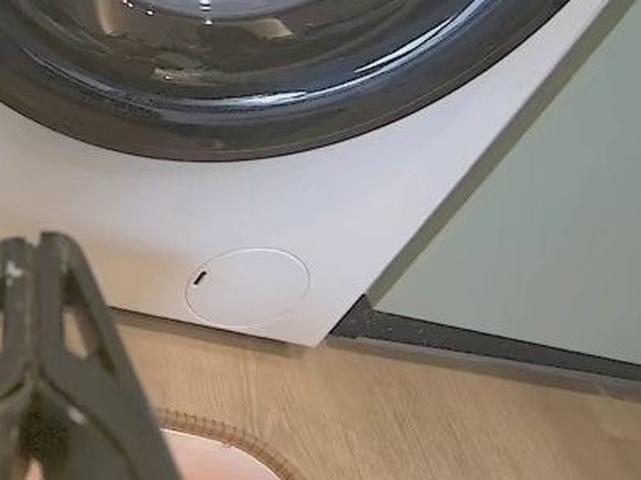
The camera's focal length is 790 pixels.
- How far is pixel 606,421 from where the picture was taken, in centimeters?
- 107.0cm.
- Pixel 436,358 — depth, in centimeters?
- 99.5cm.
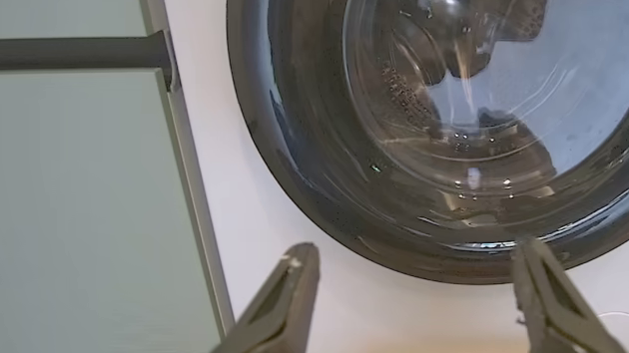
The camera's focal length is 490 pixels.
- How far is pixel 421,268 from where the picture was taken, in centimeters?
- 52.5cm.
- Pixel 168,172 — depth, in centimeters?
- 54.9cm.
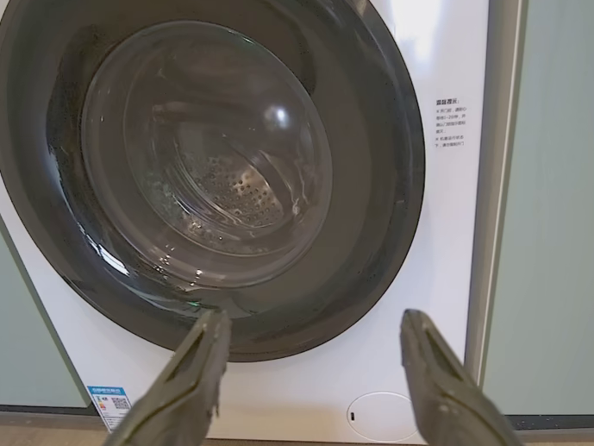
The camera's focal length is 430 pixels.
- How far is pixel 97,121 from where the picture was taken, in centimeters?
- 50.8cm.
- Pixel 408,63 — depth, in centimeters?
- 42.9cm.
